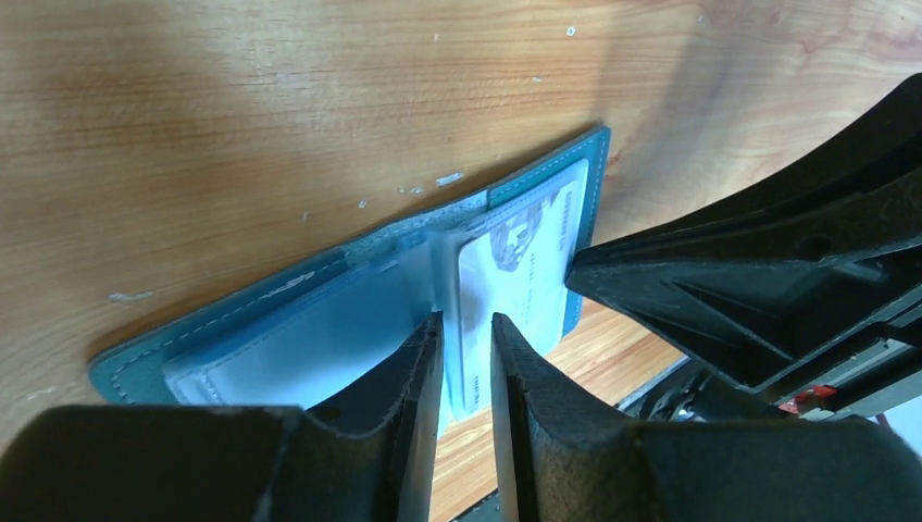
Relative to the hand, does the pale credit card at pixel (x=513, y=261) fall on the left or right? Right.
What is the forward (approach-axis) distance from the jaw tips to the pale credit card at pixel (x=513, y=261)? 17 millimeters.
